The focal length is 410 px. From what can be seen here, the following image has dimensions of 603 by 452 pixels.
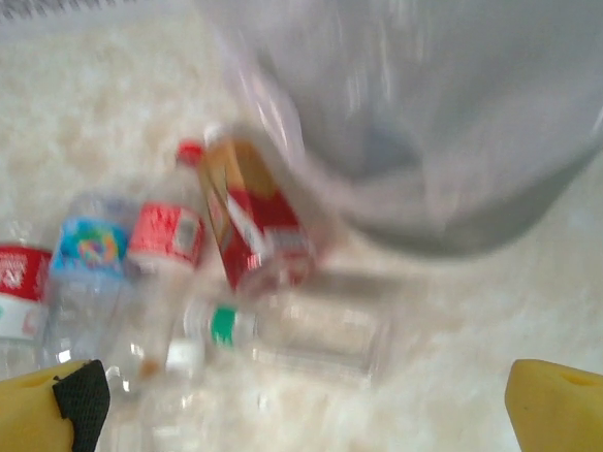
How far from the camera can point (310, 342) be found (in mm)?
342

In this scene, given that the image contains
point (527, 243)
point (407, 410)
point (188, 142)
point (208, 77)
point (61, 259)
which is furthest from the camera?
point (208, 77)

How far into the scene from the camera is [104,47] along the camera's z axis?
0.58 m

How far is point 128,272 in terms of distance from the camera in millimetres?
376

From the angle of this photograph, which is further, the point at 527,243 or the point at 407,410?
the point at 527,243

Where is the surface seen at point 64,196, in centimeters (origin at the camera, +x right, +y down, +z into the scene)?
(-28.3, -3.5, 48.3)

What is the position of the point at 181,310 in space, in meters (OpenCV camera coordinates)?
(-0.114, 0.080, 0.384)

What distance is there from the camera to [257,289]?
1.087 feet

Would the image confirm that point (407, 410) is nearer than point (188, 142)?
Yes

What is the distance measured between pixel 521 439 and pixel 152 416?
0.34 m

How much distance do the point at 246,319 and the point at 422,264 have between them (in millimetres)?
155

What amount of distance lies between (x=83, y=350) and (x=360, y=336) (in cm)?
23.6

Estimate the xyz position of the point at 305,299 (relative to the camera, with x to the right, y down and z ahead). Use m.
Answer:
(0.003, 0.065, 0.358)

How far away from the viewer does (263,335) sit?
13.94 inches

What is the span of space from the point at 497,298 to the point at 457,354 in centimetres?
5.5

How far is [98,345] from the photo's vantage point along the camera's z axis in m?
0.35

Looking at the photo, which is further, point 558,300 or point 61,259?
point 61,259

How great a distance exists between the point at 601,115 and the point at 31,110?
66.0cm

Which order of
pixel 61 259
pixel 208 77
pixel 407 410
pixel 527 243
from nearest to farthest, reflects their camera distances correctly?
pixel 407 410 < pixel 527 243 < pixel 61 259 < pixel 208 77

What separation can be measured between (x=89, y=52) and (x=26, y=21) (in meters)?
0.12

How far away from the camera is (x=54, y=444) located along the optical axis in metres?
0.08

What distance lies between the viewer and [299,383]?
331 millimetres

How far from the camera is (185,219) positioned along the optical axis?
364mm
